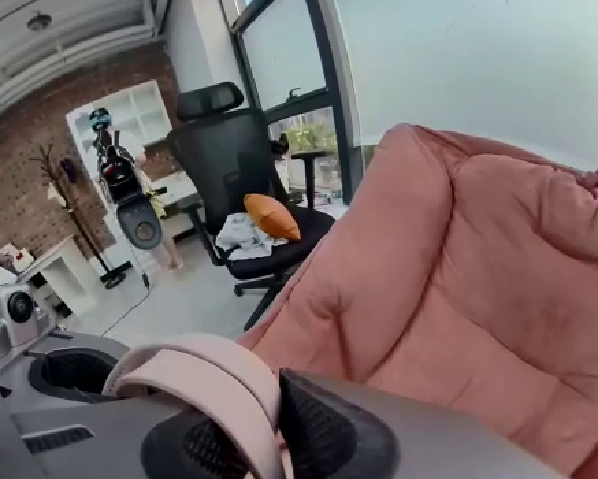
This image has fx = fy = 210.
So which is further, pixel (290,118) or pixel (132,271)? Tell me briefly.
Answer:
Pixel (132,271) is further.
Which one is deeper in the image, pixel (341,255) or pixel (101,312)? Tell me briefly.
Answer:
That would be pixel (101,312).
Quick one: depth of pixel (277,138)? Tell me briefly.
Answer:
That's 1.85 metres.
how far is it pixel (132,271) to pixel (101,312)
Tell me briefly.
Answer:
About 0.70 metres apart.
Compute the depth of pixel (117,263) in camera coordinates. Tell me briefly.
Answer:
Close to 2.11 metres.
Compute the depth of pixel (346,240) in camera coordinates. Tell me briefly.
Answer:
Close to 0.31 metres.
